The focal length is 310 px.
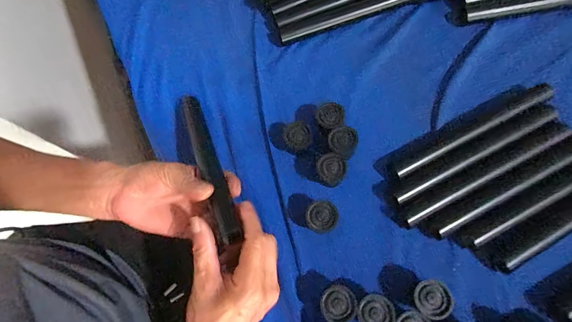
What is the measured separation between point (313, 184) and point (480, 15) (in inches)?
13.22

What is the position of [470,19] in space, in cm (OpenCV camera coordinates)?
(25.5, -19.7, 43.0)

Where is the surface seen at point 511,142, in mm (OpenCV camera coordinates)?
(260, -22, 358)

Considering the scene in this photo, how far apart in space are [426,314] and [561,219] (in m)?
0.180

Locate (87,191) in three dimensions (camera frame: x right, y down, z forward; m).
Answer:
(-0.209, 0.032, 0.327)

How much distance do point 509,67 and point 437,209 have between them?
22.3 centimetres

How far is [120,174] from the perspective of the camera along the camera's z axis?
0.333 metres

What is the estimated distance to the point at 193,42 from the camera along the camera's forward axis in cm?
48.5

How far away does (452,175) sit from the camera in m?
0.351

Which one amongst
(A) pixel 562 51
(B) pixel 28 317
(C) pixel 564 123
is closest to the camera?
(B) pixel 28 317

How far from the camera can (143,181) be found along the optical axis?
0.323m

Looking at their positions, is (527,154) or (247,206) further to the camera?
(527,154)

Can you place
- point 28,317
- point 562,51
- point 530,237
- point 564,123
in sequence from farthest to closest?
point 562,51 > point 564,123 > point 530,237 > point 28,317

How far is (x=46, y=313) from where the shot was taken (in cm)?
25.8

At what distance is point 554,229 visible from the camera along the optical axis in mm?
319

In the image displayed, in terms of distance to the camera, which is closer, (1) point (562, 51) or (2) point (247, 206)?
(2) point (247, 206)

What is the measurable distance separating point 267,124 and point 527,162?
30.8 centimetres

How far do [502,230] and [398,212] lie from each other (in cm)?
10.5

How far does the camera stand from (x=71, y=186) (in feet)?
1.064

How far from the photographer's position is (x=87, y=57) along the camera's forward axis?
4.097ft

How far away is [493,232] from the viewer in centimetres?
32.7

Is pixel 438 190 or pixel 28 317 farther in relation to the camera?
pixel 438 190

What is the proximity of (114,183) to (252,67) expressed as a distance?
0.787 feet
